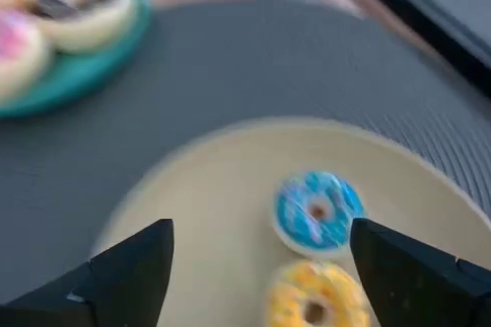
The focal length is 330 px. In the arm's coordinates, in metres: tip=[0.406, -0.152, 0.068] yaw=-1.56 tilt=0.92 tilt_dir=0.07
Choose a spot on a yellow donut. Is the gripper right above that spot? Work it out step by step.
Yellow donut: at (316, 310)
Spot straight below the gripper: (269, 283)
Offset right in the image ≈ 0.021 m
Offset up in the image ≈ -0.012 m
Image right, in the arm's axes = (cos(yaw), sin(yaw)) = (cos(-1.56), sin(-1.56)) = (0.011, -1.000)
Image up, in the arm's axes = (-sin(yaw), cos(yaw)) = (1.000, 0.011)
Move = offset right × image right + offset up × image up = 0.021 × (0.011, -1.000) + (-0.012) × (1.000, 0.011) = (-0.012, -0.021) m
New position = tip + move = (0.406, -0.152) + (-0.012, -0.021) = (0.394, -0.173) m
Distance to move = √((-0.012)² + (-0.021)²) = 0.024 m
Lined up (within 0.02 m)? 0.024 ≥ 0.02, so no
